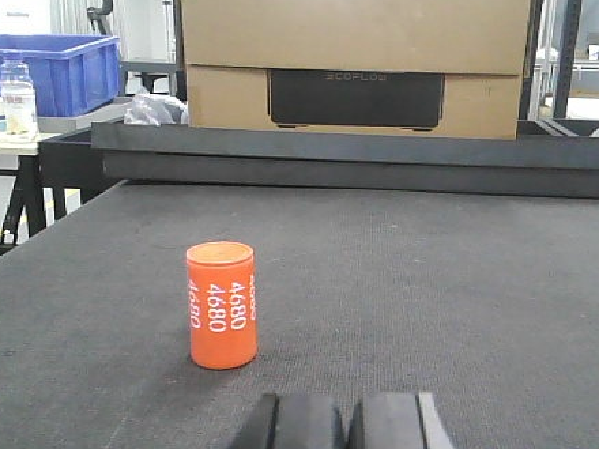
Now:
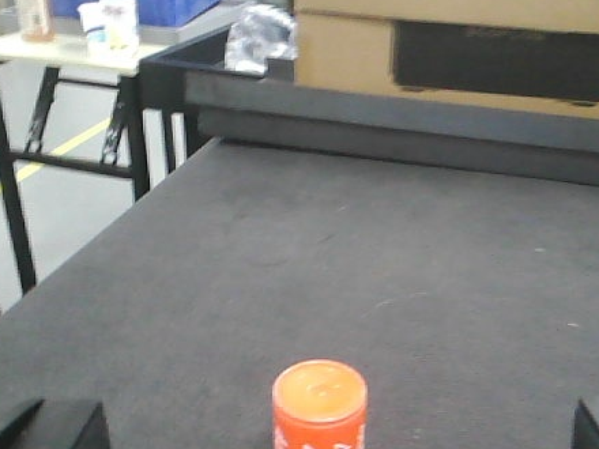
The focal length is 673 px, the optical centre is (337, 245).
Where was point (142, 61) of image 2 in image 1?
[41, 143]
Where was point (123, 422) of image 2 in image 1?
[62, 332]
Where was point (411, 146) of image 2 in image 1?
[289, 171]
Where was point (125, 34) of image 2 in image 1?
[25, 121]
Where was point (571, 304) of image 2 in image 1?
[416, 251]
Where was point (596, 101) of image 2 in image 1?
[432, 126]
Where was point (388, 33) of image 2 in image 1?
[265, 80]
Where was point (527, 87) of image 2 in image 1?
[375, 118]
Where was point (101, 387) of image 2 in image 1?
[40, 317]
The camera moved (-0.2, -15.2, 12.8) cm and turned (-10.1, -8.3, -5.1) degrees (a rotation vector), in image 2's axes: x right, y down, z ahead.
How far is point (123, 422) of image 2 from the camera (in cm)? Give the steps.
Match in image 1: (62, 332)
Lens distortion: small
Without the rotation = (62, 332) rotated by (10.1, 8.3, 5.1) degrees = (170, 192)
Disparity in y = 192 - 422 = -230 px
Pixels from centre = 192 - 245 = -53 px
Depth = (focal length × move down - pixels from centre × move ahead) / disparity = (673 × (-15.2) - (-53) × 12.8) / (-230) = (-10229.6 - (-678.4)) / (-230) = -9551.2 / (-230) = 41.5 cm
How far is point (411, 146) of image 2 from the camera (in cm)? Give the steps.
Match in image 1: (289, 171)
Lens distortion: small
Without the rotation = (289, 171) rotated by (10.1, 8.3, 5.1) degrees = (399, 47)
Disparity in y = 47 - 146 = -99 px
Pixels from centre = 47 - 245 = -198 px
Depth = (focal length × move down - pixels from centre × move ahead) / disparity = (673 × (-15.2) - (-198) × 12.8) / (-99) = (-10229.6 - (-2534.4)) / (-99) = -7695.2 / (-99) = 77.7 cm
